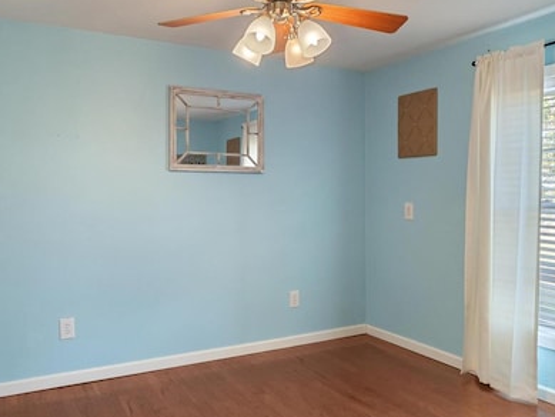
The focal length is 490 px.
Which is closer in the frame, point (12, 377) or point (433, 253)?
point (12, 377)

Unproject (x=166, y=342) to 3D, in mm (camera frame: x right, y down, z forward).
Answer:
(-777, 929, 3465)

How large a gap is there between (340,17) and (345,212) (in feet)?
7.48

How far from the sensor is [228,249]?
369 cm

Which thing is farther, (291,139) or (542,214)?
(291,139)

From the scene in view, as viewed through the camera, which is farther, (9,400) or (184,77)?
(184,77)

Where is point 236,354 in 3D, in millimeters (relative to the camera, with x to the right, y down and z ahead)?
(-309, 1089, 3711)

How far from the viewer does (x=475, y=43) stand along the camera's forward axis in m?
3.28

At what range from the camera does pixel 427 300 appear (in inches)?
147

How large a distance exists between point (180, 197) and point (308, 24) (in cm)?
183

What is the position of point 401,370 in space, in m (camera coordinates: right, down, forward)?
(0.85, 1.11, 3.43)

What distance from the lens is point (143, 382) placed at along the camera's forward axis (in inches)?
127

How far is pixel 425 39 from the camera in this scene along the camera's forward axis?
3.35m

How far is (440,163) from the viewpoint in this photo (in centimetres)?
358

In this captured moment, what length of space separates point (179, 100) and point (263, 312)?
1711mm

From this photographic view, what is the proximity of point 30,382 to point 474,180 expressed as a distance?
10.0ft

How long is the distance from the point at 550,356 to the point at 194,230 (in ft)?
7.81

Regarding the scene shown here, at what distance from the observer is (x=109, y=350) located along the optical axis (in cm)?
327

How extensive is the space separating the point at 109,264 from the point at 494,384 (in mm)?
2545

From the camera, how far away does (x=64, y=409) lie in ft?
9.27

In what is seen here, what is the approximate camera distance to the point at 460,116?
343 centimetres
